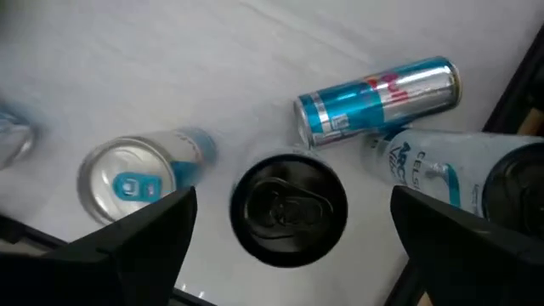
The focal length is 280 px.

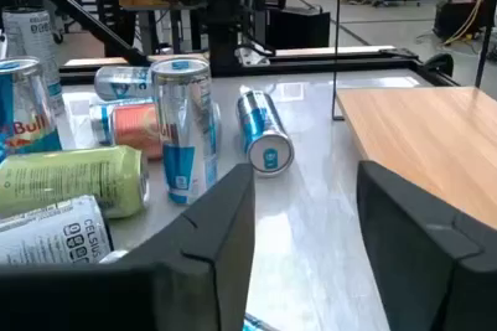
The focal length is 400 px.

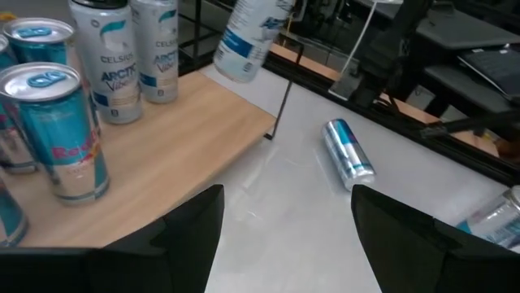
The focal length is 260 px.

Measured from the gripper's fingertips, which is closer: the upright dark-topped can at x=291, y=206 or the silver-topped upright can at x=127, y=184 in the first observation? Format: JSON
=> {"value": "upright dark-topped can"}
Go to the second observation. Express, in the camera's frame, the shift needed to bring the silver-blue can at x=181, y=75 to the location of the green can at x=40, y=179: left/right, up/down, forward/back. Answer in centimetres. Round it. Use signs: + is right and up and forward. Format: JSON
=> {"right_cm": -12, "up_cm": -9, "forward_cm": 1}
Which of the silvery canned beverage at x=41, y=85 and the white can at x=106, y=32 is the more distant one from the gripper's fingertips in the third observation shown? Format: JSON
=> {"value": "white can"}
